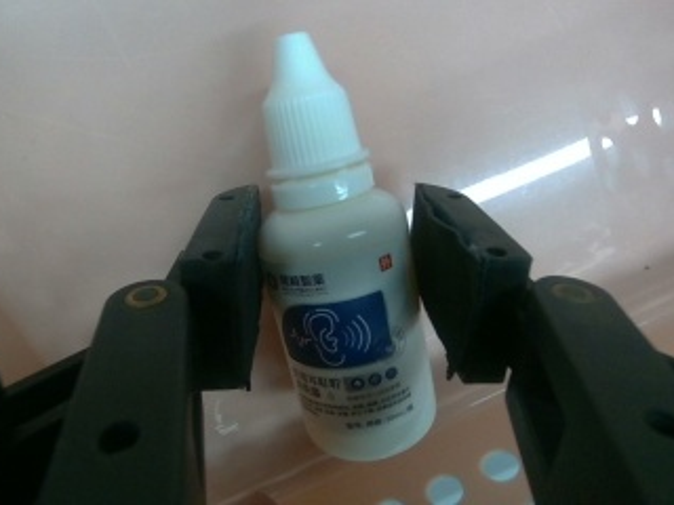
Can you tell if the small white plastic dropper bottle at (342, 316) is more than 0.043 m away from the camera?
yes
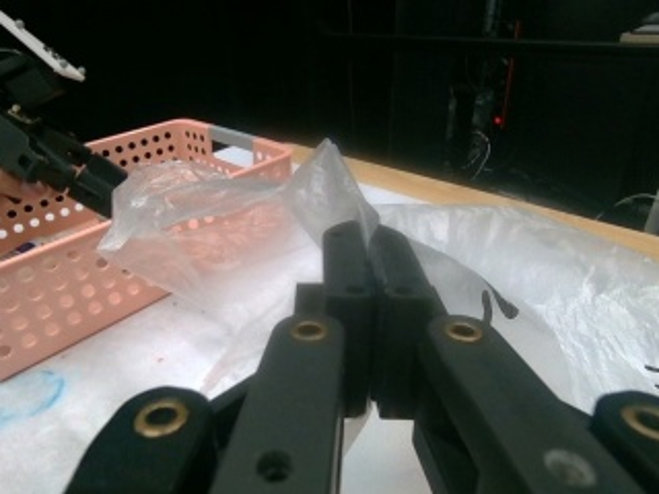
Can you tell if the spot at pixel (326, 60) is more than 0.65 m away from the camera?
yes
